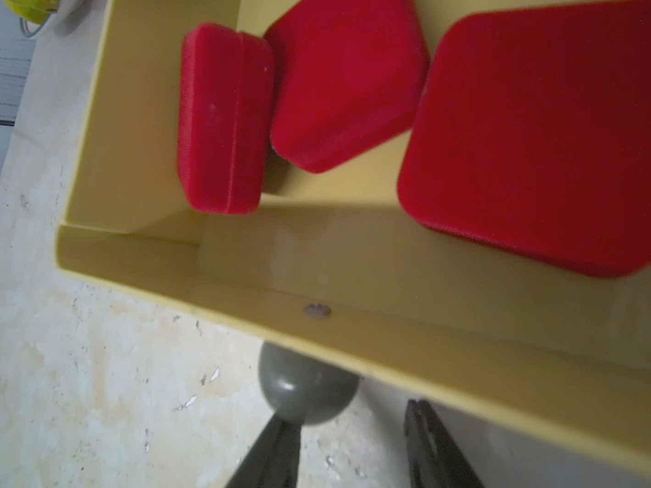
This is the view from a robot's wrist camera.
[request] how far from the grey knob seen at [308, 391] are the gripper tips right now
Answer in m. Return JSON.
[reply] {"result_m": 0.030}
